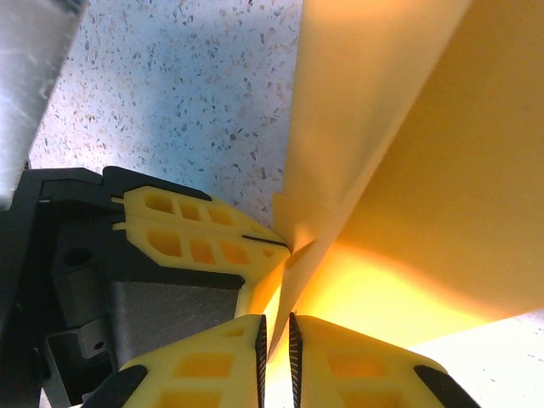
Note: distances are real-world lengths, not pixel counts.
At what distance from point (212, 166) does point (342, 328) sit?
3.75 inches

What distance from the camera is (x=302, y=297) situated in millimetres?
131

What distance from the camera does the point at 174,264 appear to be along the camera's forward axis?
0.089 meters

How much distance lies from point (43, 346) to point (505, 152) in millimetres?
127

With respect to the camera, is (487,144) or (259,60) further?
(259,60)

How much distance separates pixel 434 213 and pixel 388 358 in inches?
1.96

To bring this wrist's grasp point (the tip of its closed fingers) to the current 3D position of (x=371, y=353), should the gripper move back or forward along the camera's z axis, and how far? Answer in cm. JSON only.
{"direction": "back", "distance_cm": 2.4}

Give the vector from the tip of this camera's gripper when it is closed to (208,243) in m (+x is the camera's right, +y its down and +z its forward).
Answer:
(-0.022, -0.023, 0.012)

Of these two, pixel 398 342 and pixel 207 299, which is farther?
pixel 398 342

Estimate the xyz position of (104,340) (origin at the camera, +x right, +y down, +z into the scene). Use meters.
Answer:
(-0.047, 0.037, 0.092)

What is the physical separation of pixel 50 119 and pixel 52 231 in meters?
0.171

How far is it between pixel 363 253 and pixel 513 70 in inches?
2.57

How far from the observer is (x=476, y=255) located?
95 millimetres

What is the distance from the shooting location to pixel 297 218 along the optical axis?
0.126 metres

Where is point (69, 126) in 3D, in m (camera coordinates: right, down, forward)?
(-0.130, -0.052, 0.210)

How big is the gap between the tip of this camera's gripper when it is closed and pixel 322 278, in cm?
3.6

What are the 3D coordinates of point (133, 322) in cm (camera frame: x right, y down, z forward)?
(-3.6, 2.9, 8.4)

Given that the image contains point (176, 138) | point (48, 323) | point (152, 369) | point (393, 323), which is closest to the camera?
point (152, 369)

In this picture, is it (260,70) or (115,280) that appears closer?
(115,280)

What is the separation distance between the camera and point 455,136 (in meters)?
0.090

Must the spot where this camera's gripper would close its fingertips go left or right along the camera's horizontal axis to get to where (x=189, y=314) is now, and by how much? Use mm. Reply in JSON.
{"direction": "left", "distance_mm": 24}

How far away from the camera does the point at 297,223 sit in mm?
126

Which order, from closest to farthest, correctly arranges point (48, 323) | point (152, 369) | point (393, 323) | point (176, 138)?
1. point (152, 369)
2. point (48, 323)
3. point (393, 323)
4. point (176, 138)

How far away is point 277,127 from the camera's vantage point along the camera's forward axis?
126 millimetres

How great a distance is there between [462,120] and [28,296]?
11.4 centimetres

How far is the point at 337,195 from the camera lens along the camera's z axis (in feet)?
0.371

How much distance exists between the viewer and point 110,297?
0.259ft
